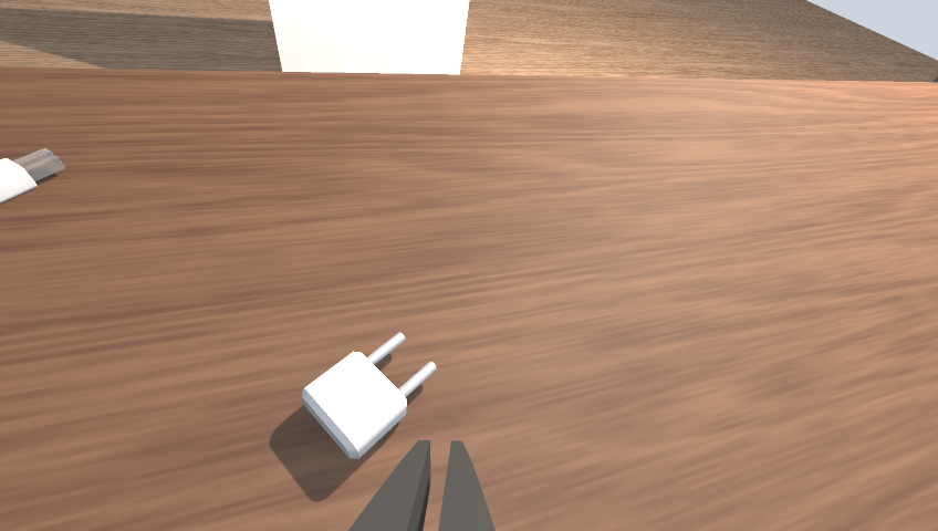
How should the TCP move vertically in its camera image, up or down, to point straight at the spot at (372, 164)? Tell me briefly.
It's up.

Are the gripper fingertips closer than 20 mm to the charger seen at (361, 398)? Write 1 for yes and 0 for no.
0

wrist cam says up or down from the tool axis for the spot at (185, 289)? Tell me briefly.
That's a move up.

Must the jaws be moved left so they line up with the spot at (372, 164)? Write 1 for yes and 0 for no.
1

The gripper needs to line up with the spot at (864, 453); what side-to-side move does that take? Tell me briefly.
Something like 180 mm right.

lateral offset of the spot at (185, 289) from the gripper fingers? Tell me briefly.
123 mm left.

